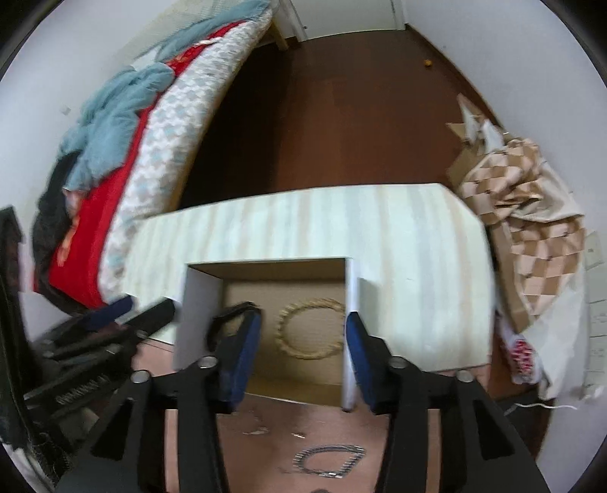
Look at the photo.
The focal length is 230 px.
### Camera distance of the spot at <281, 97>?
108.7 cm

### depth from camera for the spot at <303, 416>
21.3 cm

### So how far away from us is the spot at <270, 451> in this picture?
20.7 cm

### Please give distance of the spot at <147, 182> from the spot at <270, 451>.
56.5 cm

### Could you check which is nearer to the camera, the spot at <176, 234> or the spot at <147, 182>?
the spot at <176, 234>

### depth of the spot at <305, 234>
27.7 cm

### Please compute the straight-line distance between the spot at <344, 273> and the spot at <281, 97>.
126.5 cm

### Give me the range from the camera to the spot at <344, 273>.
22.3 cm

